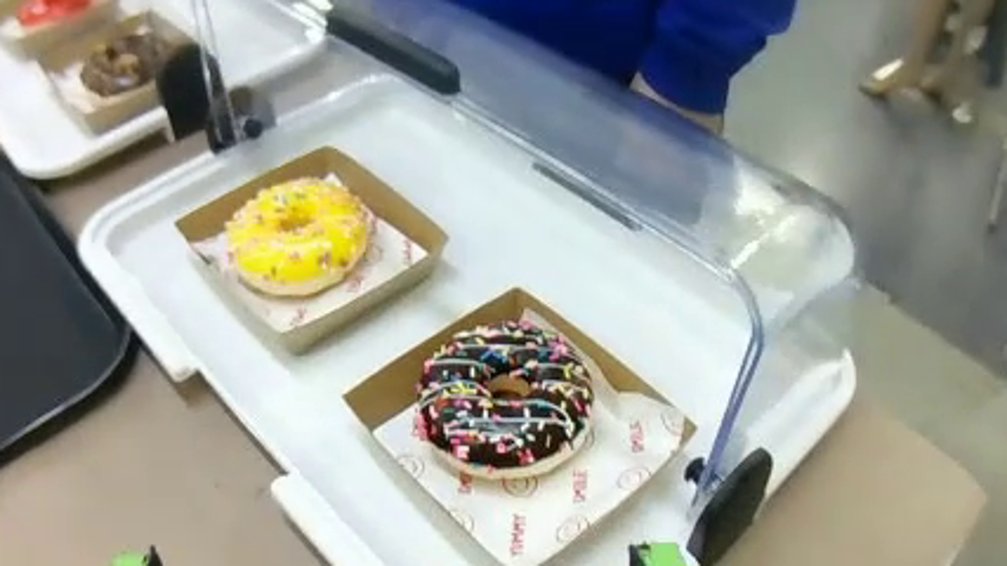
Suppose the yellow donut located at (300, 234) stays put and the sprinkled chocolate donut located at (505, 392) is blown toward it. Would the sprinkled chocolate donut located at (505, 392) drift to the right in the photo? no
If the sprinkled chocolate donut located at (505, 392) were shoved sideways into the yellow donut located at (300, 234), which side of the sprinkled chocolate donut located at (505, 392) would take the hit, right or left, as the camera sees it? left
